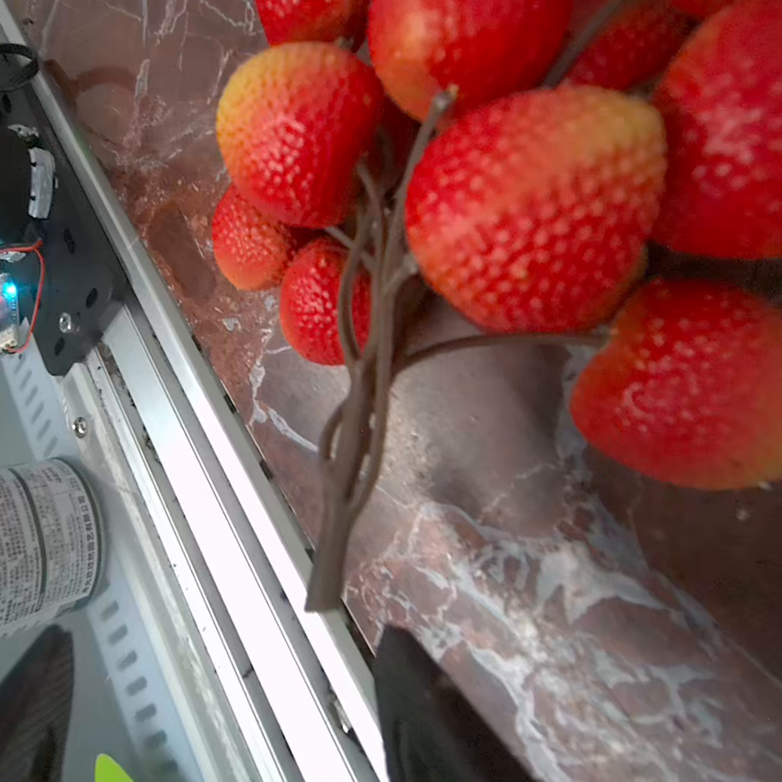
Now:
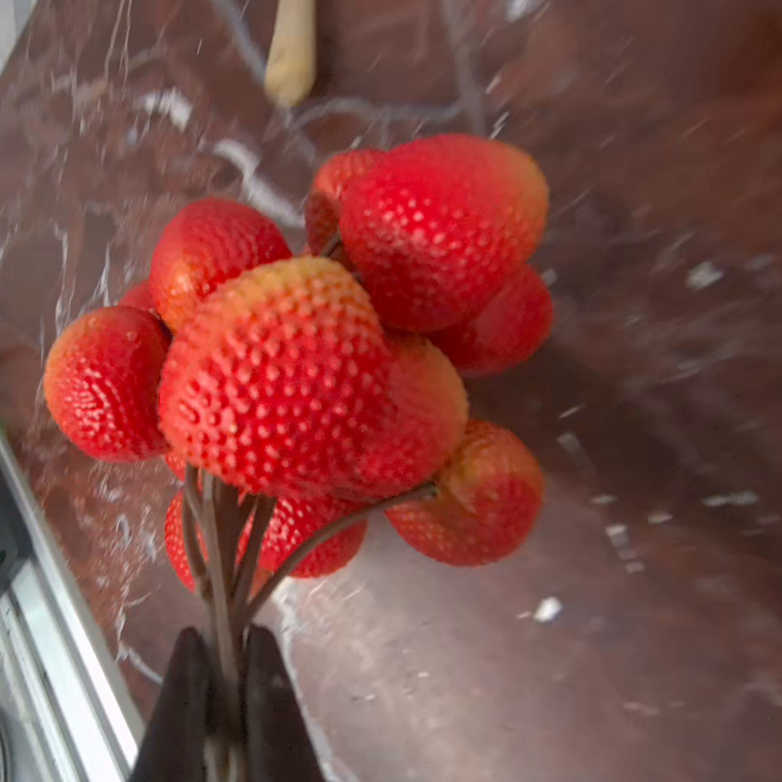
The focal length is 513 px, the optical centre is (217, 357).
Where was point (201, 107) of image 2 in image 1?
out of view
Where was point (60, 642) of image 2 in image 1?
[167, 402]
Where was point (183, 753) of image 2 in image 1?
on the gripper
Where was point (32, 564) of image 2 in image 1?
[130, 309]
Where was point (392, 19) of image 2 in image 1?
out of view
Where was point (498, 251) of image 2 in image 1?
moved
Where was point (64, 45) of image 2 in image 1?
out of view
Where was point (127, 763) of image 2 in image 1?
[259, 547]
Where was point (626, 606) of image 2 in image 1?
out of view
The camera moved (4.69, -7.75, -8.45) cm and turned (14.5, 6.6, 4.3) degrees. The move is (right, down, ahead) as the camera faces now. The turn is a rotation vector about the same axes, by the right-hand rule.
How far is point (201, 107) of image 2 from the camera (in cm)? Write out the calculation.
Match in image 1: out of view, so can't triangulate
Depth by eye ≈ 30.4 cm
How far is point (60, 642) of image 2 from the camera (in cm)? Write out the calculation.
Match in image 1: (167, 402)
Lens distortion: small, but non-square pixels can throw off triangulation
Depth by eye ≈ 29.8 cm
